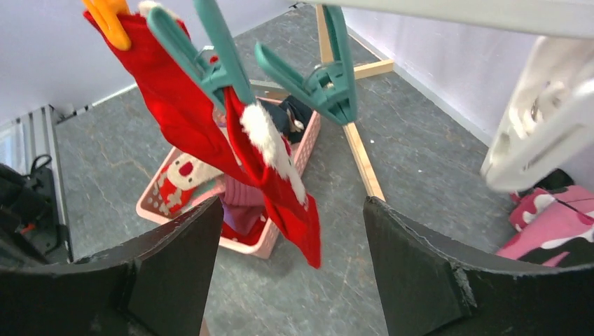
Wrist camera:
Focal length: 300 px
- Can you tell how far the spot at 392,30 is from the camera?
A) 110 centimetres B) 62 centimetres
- B)
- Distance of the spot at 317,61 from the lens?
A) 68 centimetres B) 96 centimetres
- A)
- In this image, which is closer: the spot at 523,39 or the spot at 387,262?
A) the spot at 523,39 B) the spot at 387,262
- B)
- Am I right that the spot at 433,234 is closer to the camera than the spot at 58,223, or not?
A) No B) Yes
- B)
